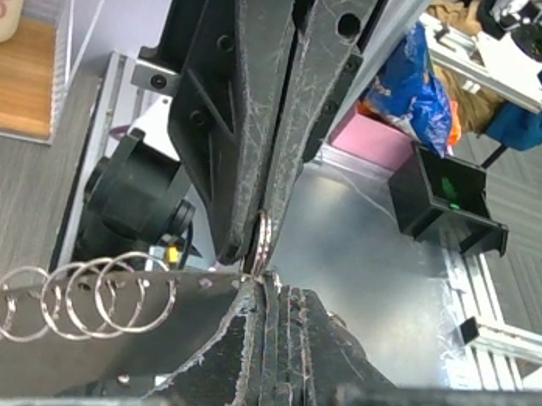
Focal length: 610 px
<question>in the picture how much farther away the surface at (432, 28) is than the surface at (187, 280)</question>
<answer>46.3 in</answer>
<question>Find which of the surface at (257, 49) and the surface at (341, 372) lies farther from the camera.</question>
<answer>the surface at (257, 49)</answer>
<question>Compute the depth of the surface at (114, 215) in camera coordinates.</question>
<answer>19.6 in</answer>
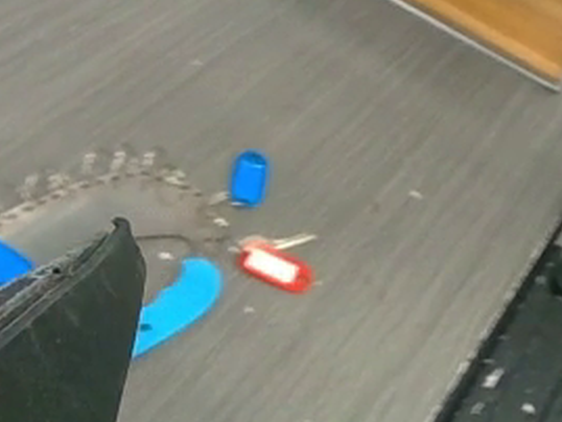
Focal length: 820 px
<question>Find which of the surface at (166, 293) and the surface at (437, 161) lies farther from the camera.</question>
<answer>the surface at (437, 161)</answer>
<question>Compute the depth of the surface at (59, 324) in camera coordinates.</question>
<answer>4.6 in</answer>
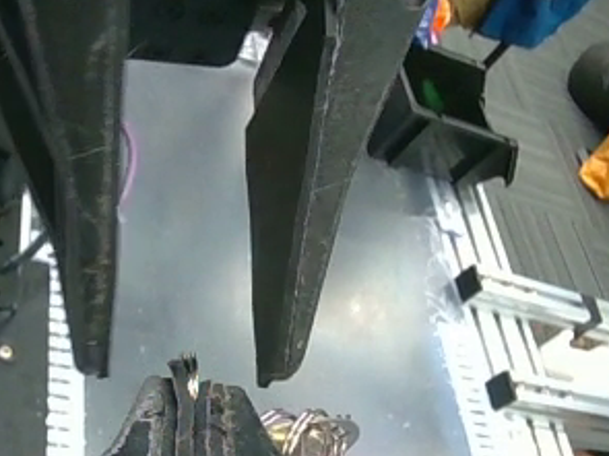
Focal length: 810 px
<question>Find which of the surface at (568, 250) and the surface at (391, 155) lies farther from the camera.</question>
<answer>the surface at (568, 250)</answer>
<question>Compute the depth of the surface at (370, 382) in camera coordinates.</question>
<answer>25.8 in</answer>
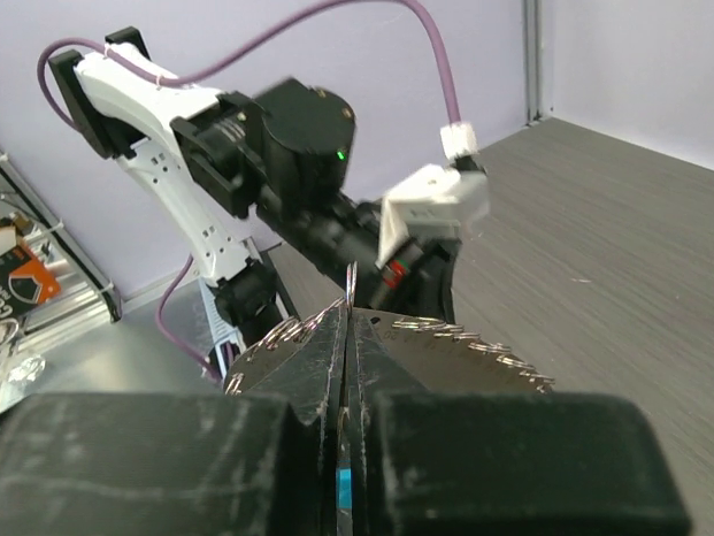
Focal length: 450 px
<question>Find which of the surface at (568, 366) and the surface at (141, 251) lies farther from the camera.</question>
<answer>the surface at (141, 251)</answer>
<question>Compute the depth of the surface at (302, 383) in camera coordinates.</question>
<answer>3.3 in</answer>
